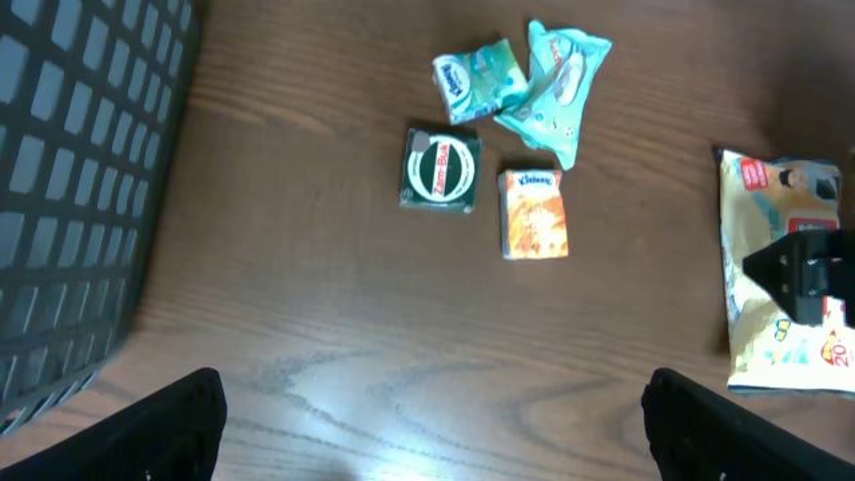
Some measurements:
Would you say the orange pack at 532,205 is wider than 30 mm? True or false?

True

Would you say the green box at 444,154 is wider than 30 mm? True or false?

True

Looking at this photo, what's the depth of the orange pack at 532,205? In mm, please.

357 mm

